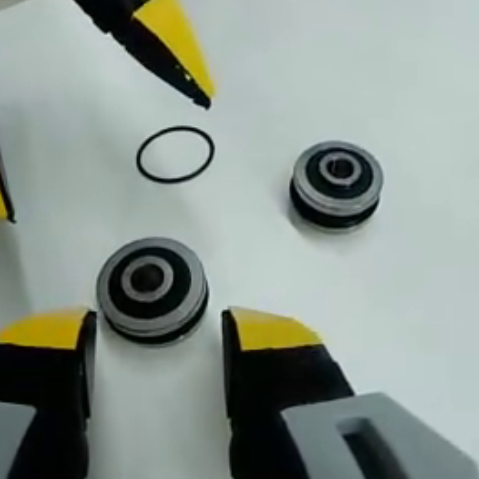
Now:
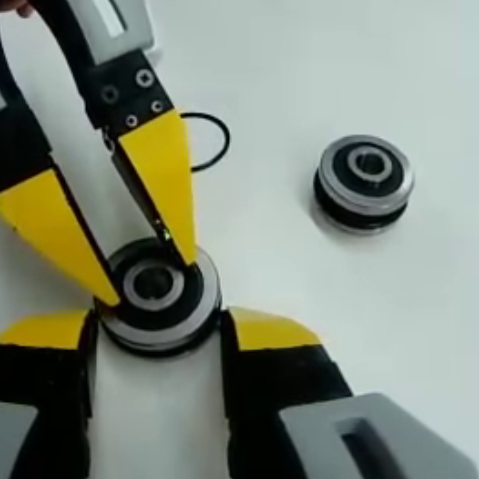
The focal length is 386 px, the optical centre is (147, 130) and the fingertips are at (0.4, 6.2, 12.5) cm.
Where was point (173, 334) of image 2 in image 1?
[165, 321]
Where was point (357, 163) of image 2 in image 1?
[328, 168]
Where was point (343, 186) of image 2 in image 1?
[315, 190]
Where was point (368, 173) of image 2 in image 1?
[339, 178]
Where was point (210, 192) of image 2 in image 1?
[196, 199]
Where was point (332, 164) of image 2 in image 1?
[305, 170]
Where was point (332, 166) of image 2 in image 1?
[305, 172]
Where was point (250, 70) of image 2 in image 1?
[232, 80]
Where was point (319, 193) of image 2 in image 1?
[294, 197]
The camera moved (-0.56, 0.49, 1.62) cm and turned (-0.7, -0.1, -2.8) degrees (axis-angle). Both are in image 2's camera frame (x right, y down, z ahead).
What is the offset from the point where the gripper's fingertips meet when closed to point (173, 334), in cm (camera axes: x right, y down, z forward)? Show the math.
Match in image 1: (165, 321)
Lens distortion: too large to triangulate
Depth by eye ~ 10.4 cm
Right of the camera ~ 0.8 cm
Down from the camera ~ 6.1 cm
Offset = (right, down, depth) - fingertips = (0.8, 6.1, 10.4) - (0.4, 6.2, 12.5) = (0.4, -0.1, -2.1) cm
Between the fingers? yes
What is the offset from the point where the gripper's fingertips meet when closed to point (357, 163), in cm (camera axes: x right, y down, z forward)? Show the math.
Match in image 1: (328, 168)
Lens distortion: too large to triangulate
Depth by eye ~ 13.8 cm
Right of the camera ~ 8.4 cm
Down from the camera ~ 1.3 cm
Offset = (right, down, depth) - fingertips = (8.4, 1.3, 13.8) - (0.4, 6.2, 12.5) = (8.0, -4.9, 1.3) cm
Between the fingers? no
